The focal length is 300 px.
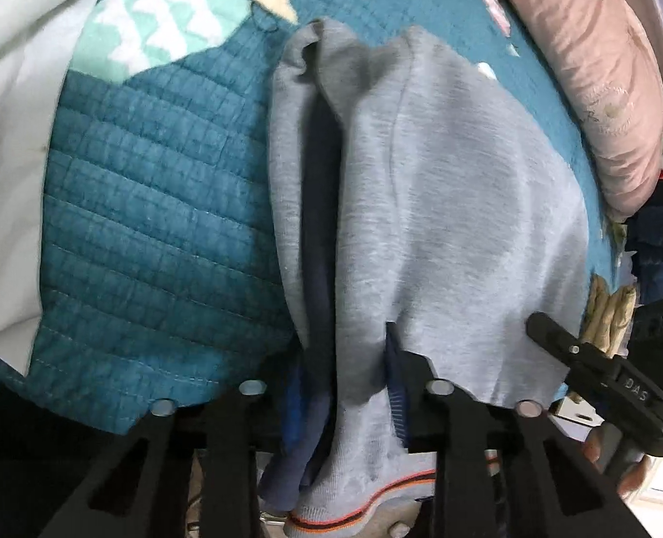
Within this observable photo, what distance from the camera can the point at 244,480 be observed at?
0.153 ft

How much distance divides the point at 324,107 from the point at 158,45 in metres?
0.080

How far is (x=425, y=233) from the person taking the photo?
0.127 meters

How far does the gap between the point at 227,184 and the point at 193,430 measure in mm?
92

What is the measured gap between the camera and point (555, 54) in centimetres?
24.0

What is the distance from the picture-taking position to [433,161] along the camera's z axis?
122mm

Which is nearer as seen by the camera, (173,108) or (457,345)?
(173,108)

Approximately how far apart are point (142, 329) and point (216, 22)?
0.138 metres

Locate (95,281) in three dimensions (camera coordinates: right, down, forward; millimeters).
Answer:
(-94, 6, 92)

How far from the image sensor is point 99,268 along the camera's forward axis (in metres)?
0.092

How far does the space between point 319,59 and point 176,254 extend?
102 millimetres

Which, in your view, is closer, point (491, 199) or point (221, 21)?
point (221, 21)

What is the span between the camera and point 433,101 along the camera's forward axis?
0.112 meters

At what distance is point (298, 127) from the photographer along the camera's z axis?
0.109 meters

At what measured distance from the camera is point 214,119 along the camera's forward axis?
0.343 ft

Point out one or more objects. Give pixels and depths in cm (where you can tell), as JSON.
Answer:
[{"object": "teal quilt", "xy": [151, 211], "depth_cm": 10.0}, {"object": "pink pillow", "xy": [604, 65]}, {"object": "grey sweatshirt", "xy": [443, 186], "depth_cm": 12.4}]

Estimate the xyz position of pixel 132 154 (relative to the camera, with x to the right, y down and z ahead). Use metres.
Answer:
(-0.078, -0.043, 0.090)
